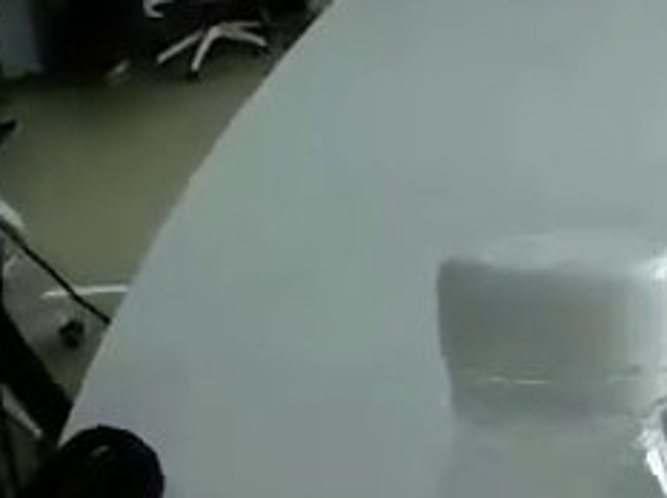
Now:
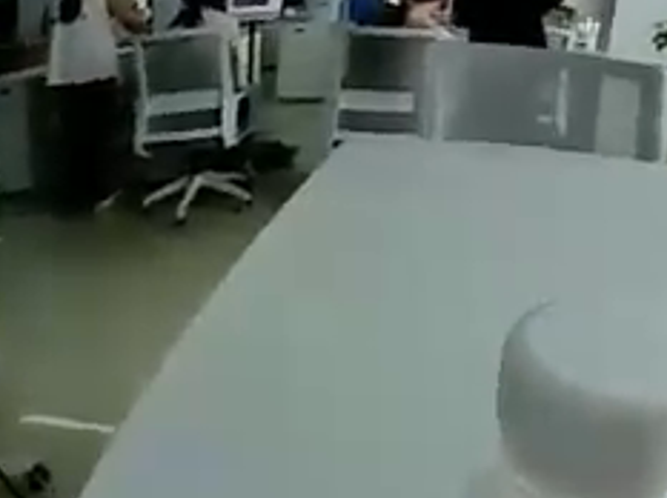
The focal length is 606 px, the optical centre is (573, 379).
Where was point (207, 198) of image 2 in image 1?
[222, 48]
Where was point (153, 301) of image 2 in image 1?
[174, 151]
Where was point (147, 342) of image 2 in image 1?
[171, 188]
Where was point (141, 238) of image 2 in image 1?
[157, 95]
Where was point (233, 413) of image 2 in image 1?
[279, 187]
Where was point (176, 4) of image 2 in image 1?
out of view
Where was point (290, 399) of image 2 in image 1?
[329, 171]
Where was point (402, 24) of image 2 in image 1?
out of view
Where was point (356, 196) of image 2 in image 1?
[379, 14]
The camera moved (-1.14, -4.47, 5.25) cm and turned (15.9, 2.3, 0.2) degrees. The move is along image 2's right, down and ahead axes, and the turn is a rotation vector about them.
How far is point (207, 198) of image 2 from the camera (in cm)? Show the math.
In image 1: (222, 48)
Lens distortion: too large to triangulate
Depth by eye ≈ 248.1 cm
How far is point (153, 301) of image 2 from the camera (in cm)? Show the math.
In image 1: (174, 151)
Lens distortion: too large to triangulate
Depth by eye ≈ 170.2 cm
